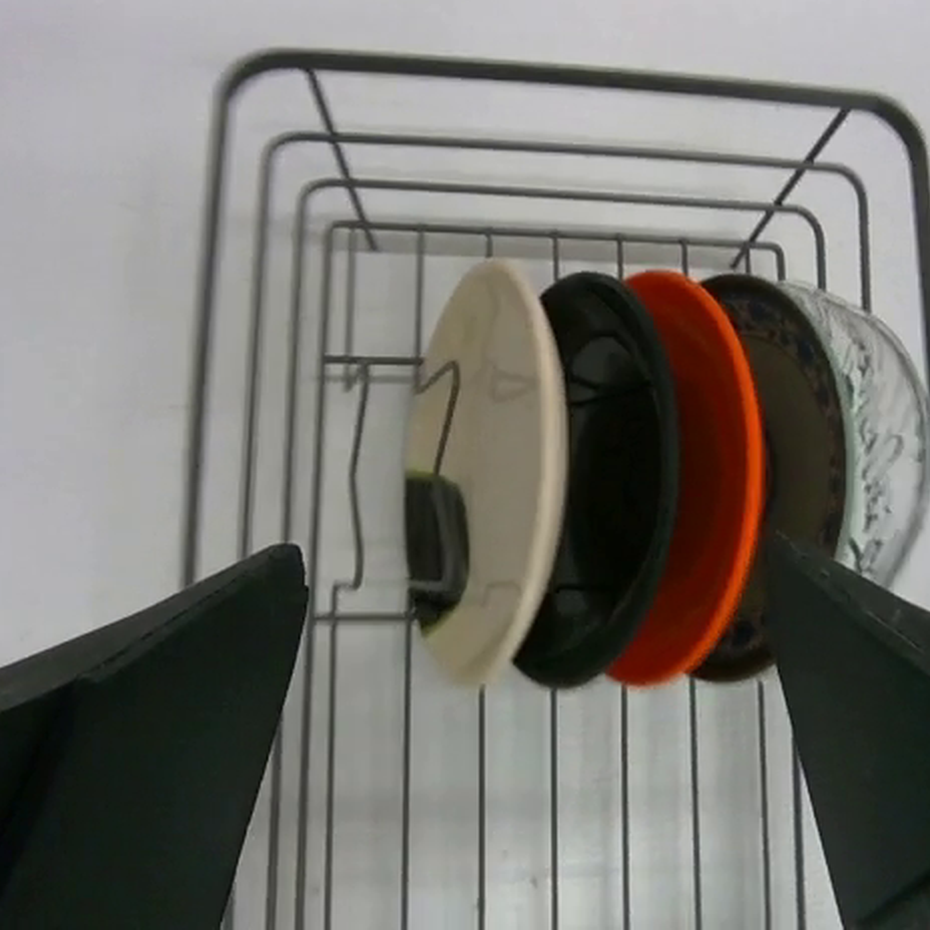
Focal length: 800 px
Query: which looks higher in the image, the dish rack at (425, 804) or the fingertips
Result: The fingertips
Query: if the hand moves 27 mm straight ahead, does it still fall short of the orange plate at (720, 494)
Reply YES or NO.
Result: YES
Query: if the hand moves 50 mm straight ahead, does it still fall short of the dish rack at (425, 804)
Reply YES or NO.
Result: NO
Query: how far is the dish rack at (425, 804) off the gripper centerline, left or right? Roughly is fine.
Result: Left by 5 cm
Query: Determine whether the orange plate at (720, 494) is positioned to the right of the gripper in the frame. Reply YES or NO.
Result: YES
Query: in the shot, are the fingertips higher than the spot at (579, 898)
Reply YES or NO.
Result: YES
